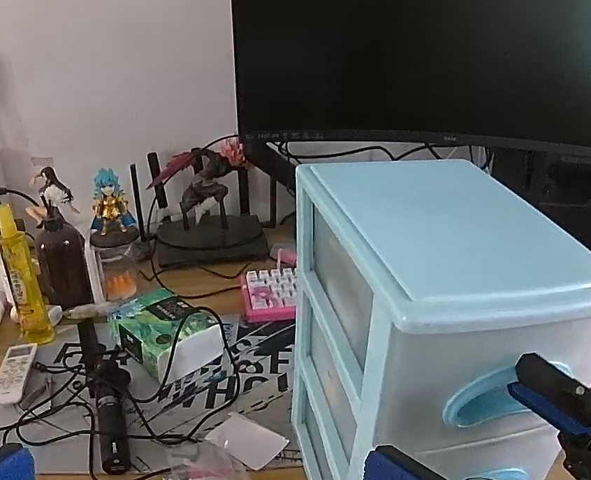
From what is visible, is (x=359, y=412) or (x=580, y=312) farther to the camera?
(x=359, y=412)

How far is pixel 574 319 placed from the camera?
0.800 ft

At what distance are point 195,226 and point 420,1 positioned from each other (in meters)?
0.54

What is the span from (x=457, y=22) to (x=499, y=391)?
51.2cm

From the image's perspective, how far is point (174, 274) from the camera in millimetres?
822

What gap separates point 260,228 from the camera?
0.92 metres

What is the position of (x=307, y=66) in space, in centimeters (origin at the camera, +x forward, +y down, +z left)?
(61.1, -21.2, -2.0)

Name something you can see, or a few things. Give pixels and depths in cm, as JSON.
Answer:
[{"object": "monitor", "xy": [422, 25], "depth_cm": 60.6}, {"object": "pink keyboard", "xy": [272, 294], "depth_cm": 71.6}, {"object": "remote", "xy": [15, 372], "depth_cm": 55.4}, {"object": "green box", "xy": [170, 339], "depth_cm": 57.0}, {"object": "top handle", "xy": [481, 402], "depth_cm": 25.8}]

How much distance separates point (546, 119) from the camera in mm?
688

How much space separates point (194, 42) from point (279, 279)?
0.43 m

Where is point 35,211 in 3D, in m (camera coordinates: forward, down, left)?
(0.761, -0.057, 0.410)

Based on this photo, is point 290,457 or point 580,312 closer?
point 580,312

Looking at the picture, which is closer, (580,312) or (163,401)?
(580,312)

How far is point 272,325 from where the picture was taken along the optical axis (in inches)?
27.10

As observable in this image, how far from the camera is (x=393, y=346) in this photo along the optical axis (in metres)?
0.24

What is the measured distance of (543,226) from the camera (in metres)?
0.31

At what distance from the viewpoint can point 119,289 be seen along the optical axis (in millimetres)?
741

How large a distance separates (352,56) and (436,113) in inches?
5.37
